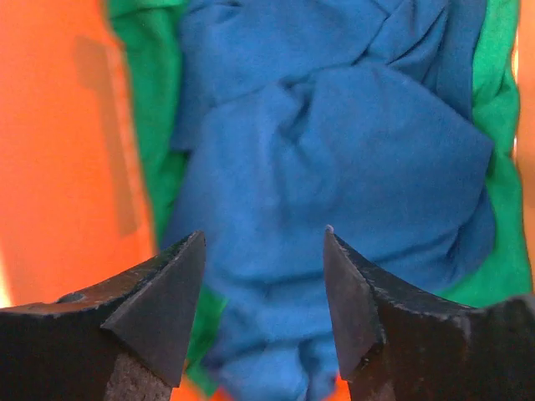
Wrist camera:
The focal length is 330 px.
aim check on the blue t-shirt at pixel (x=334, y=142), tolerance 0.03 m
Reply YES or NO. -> NO
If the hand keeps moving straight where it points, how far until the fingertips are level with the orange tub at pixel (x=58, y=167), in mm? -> 28 mm
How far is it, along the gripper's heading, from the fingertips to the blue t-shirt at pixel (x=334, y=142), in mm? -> 77 mm
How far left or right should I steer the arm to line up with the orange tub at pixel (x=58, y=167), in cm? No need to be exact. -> 10 cm to the left
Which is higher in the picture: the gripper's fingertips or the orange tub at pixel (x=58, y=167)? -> the orange tub at pixel (x=58, y=167)
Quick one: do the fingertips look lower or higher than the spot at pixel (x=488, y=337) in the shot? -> higher
